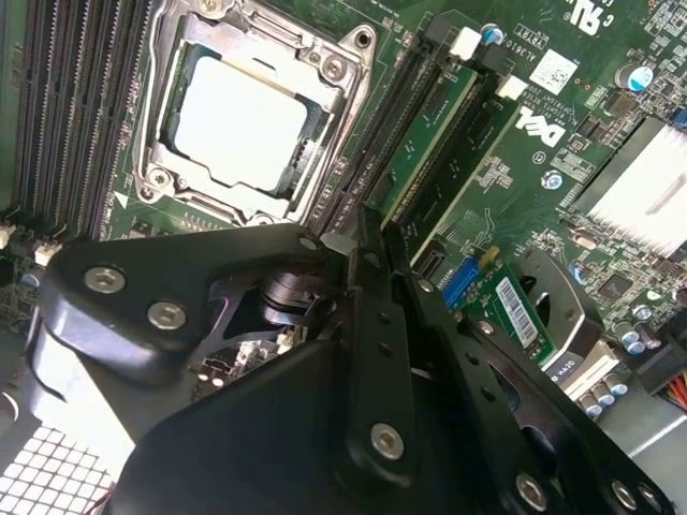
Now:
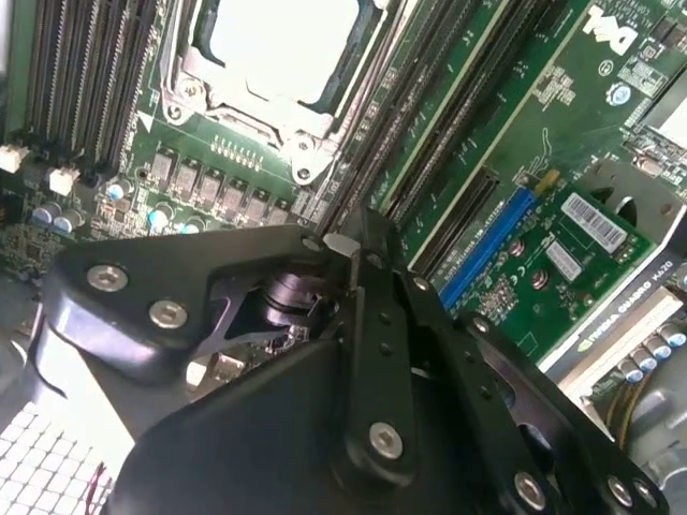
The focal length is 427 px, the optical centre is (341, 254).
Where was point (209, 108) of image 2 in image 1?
[178, 192]
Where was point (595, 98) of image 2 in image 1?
[531, 182]
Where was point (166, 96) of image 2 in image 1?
[139, 180]
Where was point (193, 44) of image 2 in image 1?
[160, 140]
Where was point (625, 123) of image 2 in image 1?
[560, 204]
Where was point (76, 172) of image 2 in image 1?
[59, 246]
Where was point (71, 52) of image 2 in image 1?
[51, 143]
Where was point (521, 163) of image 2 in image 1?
[467, 237]
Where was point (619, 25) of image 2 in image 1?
[548, 123]
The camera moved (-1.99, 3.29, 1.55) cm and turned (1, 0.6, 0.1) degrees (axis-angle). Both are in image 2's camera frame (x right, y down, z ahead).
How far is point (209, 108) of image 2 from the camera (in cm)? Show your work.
In image 1: (178, 192)
Lens distortion: small
With the camera's turn undone = (178, 192) rotated by (-1, -0.6, -0.1) degrees = (173, 200)
Disparity in y = 200 − 108 = 92 px
Pixels from centre = 200 − 254 = -54 px
Depth = (focal length × move down − pixels from centre × move ahead) / disparity = (427 × 3.29 − (-54) × 1.55) / 92 = (1404.83 − (-83.7)) / 92 = 1488.53 / 92 = 16.2 cm
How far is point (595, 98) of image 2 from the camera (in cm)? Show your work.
In image 1: (531, 182)
Lens distortion: small
With the camera's turn undone = (531, 182) rotated by (-1, -0.6, -0.1) degrees = (525, 190)
Disparity in y = 190 − 98 = 92 px
Pixels from centre = 190 − 254 = -64 px
Depth = (focal length × move down − pixels from centre × move ahead) / disparity = (427 × 3.29 − (-64) × 1.55) / 92 = (1404.83 − (-99.2)) / 92 = 1504.03 / 92 = 16.3 cm
